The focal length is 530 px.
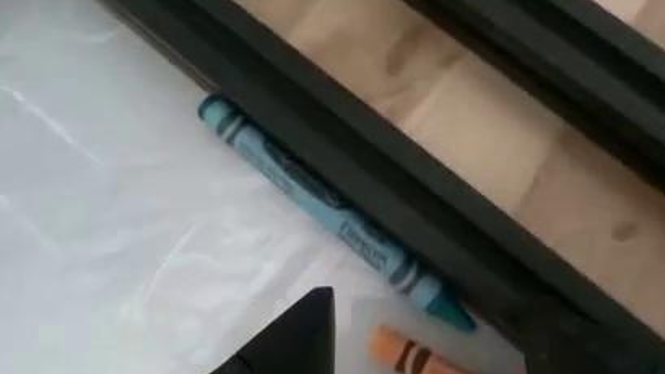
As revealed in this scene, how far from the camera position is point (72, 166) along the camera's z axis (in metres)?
0.167

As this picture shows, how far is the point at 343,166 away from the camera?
0.439 feet

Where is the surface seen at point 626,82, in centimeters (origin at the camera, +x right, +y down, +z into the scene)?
(7.2, -2.6, 12.5)

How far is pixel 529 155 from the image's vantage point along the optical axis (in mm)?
141

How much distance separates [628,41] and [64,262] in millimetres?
165

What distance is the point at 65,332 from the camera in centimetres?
15.3

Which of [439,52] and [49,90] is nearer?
[439,52]

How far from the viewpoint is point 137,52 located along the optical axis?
173 mm

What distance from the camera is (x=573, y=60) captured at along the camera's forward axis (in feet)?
0.420

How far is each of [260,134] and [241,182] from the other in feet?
0.055

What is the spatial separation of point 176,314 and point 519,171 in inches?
4.04

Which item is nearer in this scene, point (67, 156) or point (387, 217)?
point (387, 217)

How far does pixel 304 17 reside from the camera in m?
0.160

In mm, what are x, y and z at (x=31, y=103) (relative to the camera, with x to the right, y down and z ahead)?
(-94, -26, 176)

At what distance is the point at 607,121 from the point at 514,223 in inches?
1.43

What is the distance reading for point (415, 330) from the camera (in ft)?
0.439

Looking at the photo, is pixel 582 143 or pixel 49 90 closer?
pixel 582 143

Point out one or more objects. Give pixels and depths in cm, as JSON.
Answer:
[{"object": "blue crayon", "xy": [330, 217], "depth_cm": 14.1}, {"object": "black frame rail", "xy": [342, 95], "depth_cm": 13.7}]
